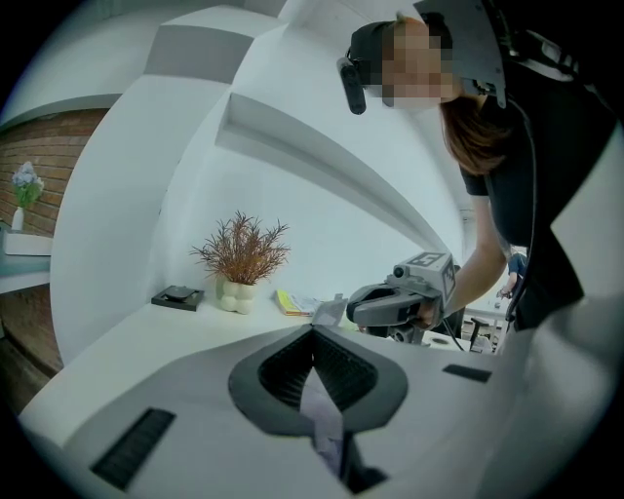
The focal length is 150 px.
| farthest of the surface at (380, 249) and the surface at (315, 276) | The surface at (380, 249). |
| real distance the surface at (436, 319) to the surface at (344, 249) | 24.7 inches. |
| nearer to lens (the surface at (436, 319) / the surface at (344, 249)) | The surface at (436, 319). |
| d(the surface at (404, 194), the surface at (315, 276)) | 30.7 inches. |
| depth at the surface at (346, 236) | 30.9 inches. |
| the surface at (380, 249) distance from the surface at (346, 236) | 12.7 inches. |
